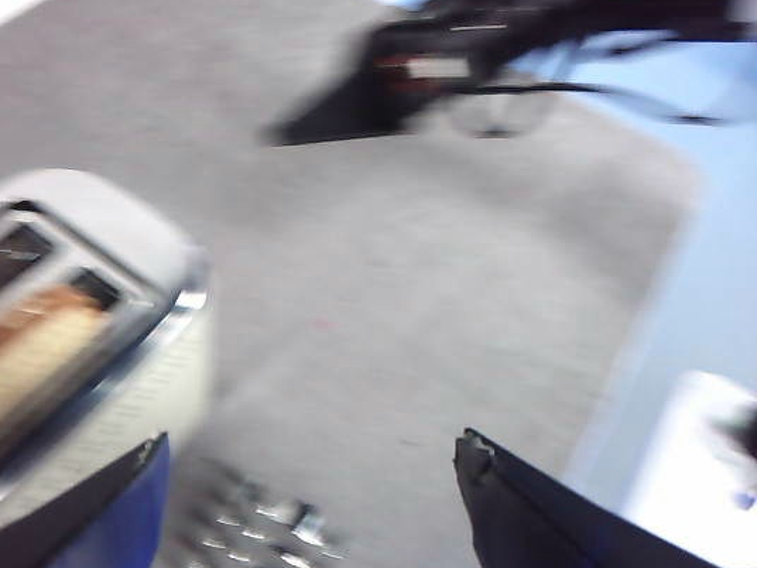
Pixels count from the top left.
The horizontal offset in the image from the tool tip to the toaster is 16.1 cm left.
The separation between the fingertips and the bread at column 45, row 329 measures 23.1 cm.
Only counting the approach direction, the toaster is forward of the fingertip plane by 26.9 cm.
